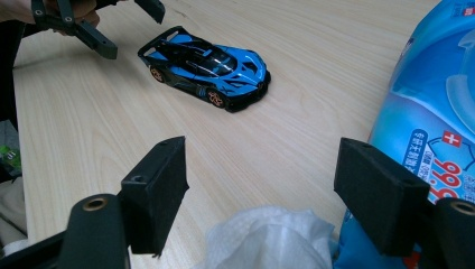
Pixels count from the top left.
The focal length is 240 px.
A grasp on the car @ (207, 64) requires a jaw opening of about 2in.
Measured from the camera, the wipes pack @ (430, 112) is 5in away.
